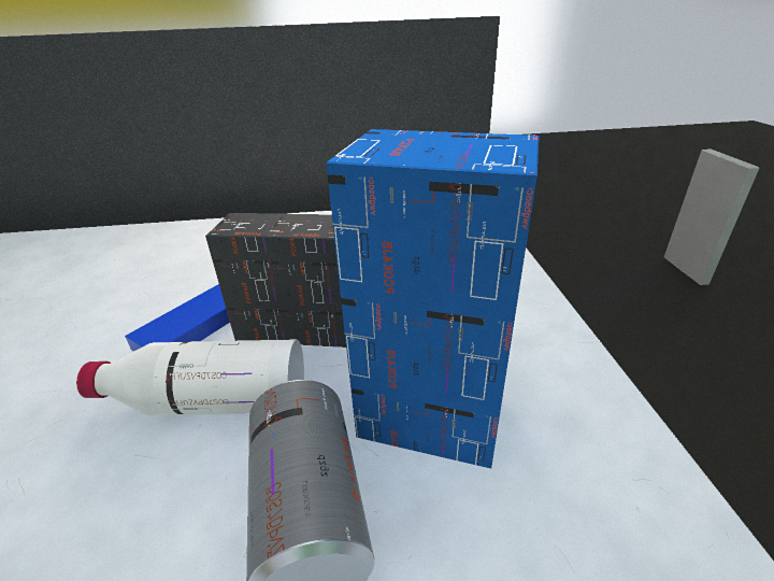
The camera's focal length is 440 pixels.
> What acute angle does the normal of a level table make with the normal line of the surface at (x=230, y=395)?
~75 deg
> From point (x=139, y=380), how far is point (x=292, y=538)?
~0.194 metres
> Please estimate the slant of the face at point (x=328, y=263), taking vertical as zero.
~0 deg
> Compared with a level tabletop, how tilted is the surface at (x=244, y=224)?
~0 deg
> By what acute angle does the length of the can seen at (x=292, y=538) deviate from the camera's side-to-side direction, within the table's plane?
~76 deg
